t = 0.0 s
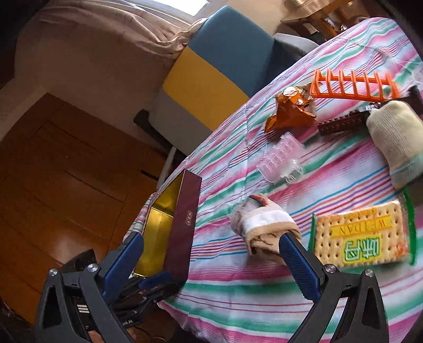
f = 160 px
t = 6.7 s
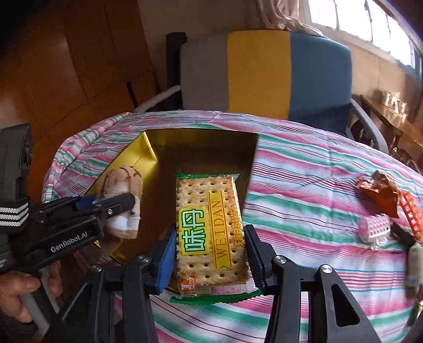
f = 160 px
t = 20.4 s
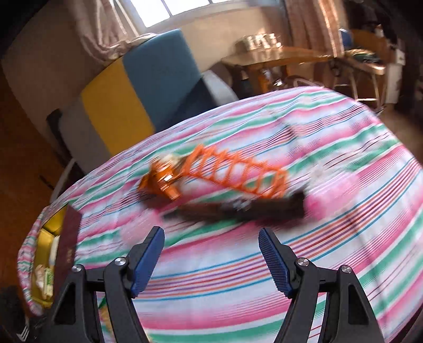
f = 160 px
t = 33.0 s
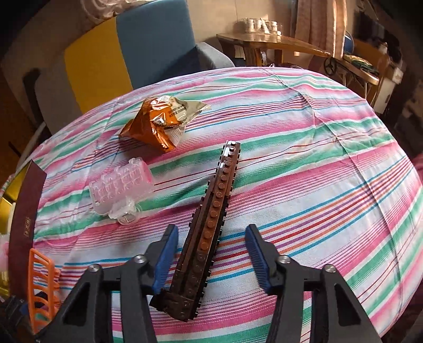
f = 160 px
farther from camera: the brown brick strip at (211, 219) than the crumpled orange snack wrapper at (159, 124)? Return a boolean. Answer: False
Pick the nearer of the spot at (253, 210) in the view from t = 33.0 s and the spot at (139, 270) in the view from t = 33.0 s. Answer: spot at (139, 270) in the view from t = 33.0 s
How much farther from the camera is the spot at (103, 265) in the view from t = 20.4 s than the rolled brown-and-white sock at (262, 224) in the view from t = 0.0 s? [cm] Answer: 7.2
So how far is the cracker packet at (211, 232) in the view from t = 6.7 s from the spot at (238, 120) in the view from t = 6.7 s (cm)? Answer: 38.7
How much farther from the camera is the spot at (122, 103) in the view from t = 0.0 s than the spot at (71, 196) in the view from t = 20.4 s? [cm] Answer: 86.7
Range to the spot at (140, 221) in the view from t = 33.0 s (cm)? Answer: 14.0
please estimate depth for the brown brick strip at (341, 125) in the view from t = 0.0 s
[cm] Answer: 13.5
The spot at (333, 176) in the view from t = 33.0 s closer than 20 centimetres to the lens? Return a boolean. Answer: True
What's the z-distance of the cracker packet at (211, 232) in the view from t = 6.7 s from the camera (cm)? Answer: 10.5
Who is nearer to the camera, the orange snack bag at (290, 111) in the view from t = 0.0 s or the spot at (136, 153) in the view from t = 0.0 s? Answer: orange snack bag at (290, 111) in the view from t = 0.0 s
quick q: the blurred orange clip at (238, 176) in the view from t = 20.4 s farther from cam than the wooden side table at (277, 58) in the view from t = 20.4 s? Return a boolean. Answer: False
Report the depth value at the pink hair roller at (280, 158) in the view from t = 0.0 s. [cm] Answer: 19.0
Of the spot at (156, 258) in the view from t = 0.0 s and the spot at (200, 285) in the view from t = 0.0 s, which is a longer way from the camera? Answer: spot at (156, 258) in the view from t = 0.0 s
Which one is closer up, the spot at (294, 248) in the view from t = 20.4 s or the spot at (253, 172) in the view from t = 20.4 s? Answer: spot at (294, 248) in the view from t = 20.4 s
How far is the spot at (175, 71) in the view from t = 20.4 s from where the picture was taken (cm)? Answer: 70.0
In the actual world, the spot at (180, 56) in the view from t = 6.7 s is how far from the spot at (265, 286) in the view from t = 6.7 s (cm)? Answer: 128.6
